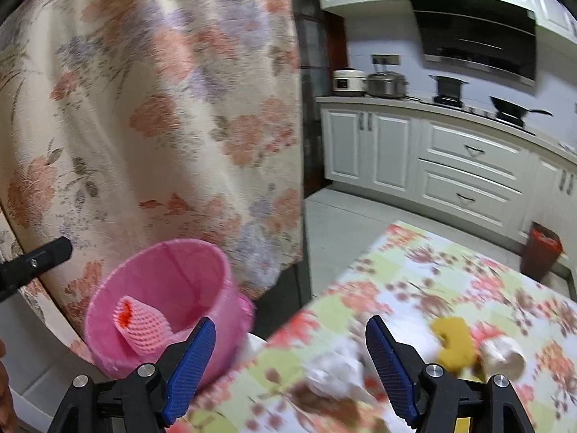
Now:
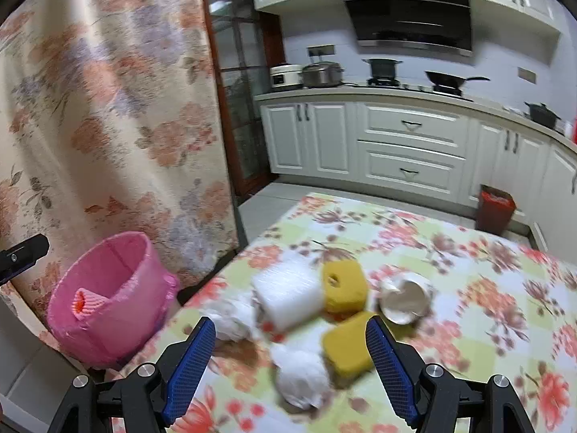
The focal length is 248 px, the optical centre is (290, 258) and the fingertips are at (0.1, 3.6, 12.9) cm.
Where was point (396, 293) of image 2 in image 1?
[502, 362]
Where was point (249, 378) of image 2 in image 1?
out of view
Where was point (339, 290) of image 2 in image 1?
[449, 351]
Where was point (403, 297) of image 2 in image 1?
[506, 366]
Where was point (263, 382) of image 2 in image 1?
out of view
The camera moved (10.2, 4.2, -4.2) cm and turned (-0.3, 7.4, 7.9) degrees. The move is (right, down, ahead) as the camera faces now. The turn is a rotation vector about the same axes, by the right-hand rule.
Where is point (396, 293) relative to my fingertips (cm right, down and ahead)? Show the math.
Same point in image 1: (502, 362)
Lens distortion: too large to triangulate
Depth ~ 24.5 cm
Right of the camera ~ 11.2 cm
Down from the camera ~ 3.7 cm
From the fingertips = (right, down, depth) - fingertips = (11.2, 3.7, 24.5) - (0.1, 3.6, 12.9) = (11.1, 0.1, 11.6) cm
Between the fingers? no
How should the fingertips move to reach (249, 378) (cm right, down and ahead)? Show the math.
Same point in image 1: out of view, so can't triangulate
Depth ~ 24.3 cm
Right of the camera ~ -4.5 cm
Down from the camera ~ 13.0 cm
From the fingertips = (right, down, depth) - fingertips = (-4.5, 13.0, 24.3) - (0.1, 3.6, 12.9) = (-4.6, 9.4, 11.4) cm
Between the fingers? no
